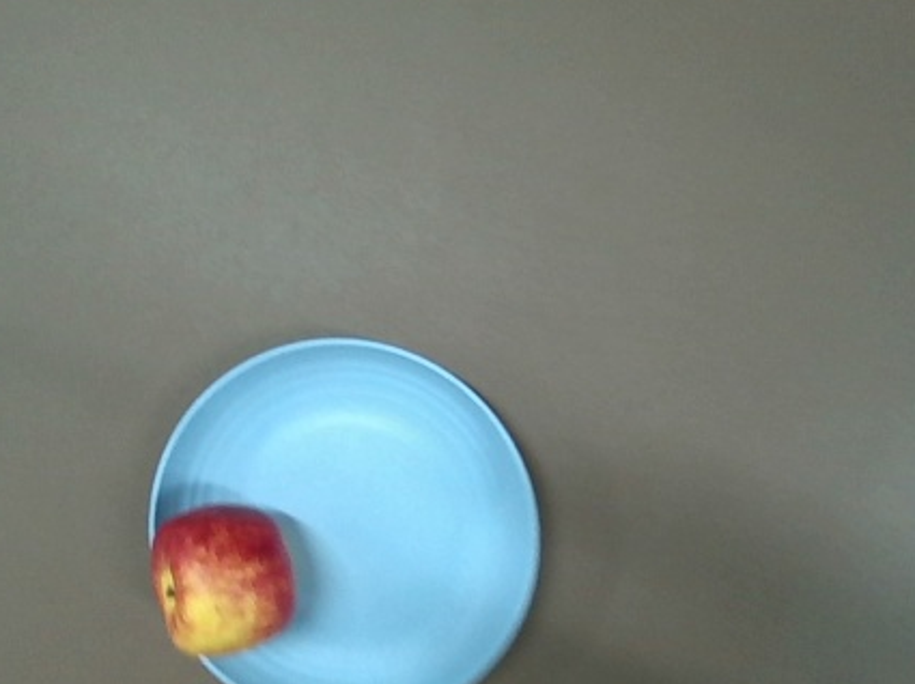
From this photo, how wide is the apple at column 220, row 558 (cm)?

approximately 6.5 cm

